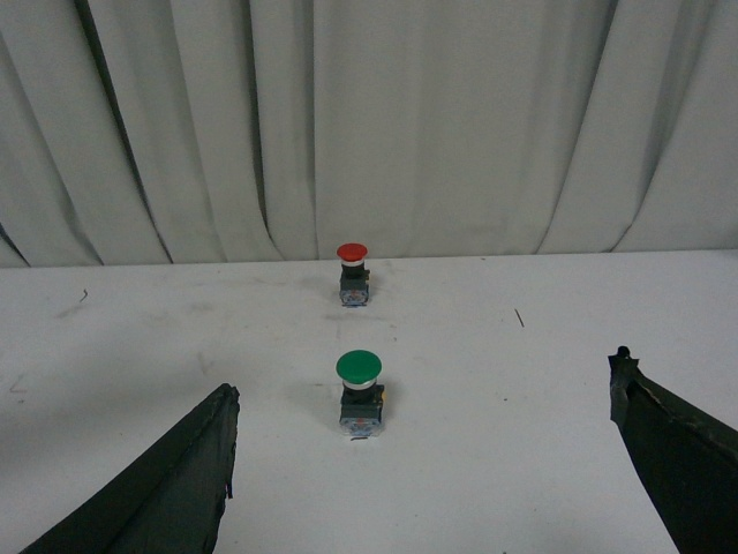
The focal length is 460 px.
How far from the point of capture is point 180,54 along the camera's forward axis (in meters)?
0.518

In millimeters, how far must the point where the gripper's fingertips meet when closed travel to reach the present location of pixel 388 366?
402

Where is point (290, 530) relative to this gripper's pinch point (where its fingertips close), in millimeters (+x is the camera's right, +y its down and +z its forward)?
(-68, 163, 242)

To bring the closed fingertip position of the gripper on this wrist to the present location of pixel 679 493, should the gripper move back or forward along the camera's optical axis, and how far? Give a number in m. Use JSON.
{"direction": "back", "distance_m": 0.019}

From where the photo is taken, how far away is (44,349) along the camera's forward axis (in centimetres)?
54.1

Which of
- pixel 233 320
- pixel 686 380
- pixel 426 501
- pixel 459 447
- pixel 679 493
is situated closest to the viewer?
pixel 679 493

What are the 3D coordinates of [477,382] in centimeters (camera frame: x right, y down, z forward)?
(11.1, 10.2, 47.0)

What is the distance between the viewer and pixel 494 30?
0.506 meters

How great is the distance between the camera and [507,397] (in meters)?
0.451

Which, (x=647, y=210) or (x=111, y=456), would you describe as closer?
(x=111, y=456)

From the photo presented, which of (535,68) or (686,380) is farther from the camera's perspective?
(535,68)

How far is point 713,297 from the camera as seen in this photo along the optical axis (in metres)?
0.594

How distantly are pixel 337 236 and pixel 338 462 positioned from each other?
1.179 ft

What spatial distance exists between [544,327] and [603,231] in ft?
0.727

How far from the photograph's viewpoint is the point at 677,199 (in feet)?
2.069

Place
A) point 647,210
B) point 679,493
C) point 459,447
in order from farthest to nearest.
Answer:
point 647,210
point 459,447
point 679,493

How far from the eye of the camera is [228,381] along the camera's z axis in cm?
48.3

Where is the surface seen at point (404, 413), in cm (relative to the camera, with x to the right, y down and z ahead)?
(3.3, 12.5, 43.7)

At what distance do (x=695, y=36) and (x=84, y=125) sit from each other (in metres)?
0.737

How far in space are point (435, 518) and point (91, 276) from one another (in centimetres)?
60.9

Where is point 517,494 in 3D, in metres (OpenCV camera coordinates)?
(0.117, 0.168, 0.361)

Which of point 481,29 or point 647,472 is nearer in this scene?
point 647,472

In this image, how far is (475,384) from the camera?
18.44 inches

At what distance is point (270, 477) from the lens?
382 mm

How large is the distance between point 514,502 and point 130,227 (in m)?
0.608

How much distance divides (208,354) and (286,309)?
0.115 metres

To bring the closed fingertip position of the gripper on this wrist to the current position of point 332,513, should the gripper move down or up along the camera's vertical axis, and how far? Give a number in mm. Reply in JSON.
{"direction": "down", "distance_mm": 155}
